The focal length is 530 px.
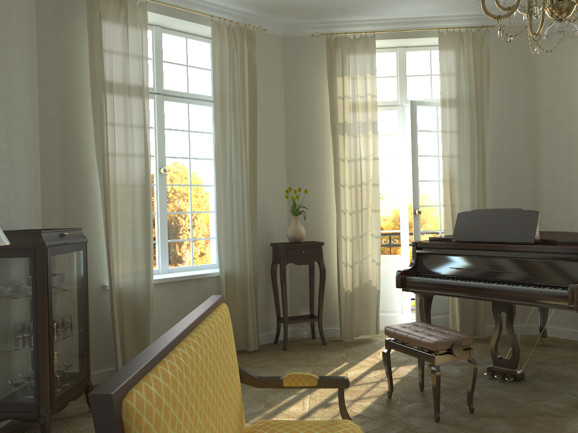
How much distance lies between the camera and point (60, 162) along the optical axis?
176 inches

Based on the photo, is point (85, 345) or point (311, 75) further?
point (311, 75)

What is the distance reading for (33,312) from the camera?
335 centimetres

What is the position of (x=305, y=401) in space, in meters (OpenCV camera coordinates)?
(0.12, 1.42, 4.07)

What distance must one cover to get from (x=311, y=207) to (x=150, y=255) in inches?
82.9

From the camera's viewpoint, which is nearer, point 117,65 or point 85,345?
point 85,345

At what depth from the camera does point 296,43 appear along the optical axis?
20.0 ft

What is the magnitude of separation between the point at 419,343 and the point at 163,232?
286cm

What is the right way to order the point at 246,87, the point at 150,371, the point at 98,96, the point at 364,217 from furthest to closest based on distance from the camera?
the point at 364,217
the point at 246,87
the point at 98,96
the point at 150,371

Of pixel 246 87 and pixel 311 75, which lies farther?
pixel 311 75

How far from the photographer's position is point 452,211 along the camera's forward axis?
574cm

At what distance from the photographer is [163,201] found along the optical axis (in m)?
5.40

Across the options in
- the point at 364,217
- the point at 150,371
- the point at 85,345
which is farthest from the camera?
the point at 364,217

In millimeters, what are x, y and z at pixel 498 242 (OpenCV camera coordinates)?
(1706, 209, 4311)

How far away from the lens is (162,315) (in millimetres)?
5073

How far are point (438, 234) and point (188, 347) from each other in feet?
16.3

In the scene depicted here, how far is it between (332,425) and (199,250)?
375 cm

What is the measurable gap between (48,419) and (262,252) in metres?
2.94

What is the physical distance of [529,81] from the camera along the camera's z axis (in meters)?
5.94

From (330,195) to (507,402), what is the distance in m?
2.94

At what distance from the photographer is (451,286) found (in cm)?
434

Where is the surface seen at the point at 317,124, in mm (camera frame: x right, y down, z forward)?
(324, -1067, 6098)

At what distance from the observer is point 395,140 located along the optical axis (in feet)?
20.9
